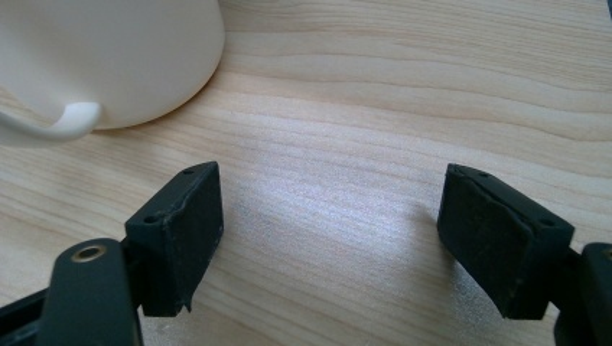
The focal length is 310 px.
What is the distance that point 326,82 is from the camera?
0.441 feet

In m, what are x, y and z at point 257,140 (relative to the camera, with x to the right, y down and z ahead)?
(-0.018, -0.012, 0.121)

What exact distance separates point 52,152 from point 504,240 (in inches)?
5.86

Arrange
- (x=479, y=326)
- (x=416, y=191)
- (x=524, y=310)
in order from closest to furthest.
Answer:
(x=524, y=310), (x=479, y=326), (x=416, y=191)

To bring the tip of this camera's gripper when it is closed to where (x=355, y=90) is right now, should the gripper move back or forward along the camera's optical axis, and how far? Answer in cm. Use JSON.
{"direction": "forward", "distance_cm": 2.0}

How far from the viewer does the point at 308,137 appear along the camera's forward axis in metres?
0.121

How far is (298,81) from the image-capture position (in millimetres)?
135

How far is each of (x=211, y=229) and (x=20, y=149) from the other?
0.308 ft

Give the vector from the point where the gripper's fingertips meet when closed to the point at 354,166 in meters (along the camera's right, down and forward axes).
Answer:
(0.009, -0.009, 0.003)

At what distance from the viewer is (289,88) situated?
0.133m

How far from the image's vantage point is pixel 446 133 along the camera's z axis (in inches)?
4.83

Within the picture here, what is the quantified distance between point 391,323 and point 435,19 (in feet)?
0.463

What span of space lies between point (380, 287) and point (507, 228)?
43 millimetres

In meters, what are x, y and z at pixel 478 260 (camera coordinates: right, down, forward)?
(0.041, 0.021, 0.074)

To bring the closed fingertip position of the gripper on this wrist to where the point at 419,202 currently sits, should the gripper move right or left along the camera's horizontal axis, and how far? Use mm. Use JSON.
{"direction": "right", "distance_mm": 31}

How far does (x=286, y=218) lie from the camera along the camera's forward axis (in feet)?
0.348

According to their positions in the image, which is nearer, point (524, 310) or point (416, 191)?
point (524, 310)

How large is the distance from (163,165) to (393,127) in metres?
0.089

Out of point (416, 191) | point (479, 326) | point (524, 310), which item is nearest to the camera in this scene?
point (524, 310)

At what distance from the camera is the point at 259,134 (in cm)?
12.2

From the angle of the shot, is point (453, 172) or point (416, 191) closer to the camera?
point (453, 172)

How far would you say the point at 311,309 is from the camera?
0.305 ft

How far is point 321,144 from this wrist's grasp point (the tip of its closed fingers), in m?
0.019

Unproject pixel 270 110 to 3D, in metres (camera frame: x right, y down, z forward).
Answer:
(-0.014, -0.025, 0.127)

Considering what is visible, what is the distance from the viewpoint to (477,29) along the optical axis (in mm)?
151

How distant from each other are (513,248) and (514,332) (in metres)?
0.039

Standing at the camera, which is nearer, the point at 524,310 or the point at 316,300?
the point at 524,310
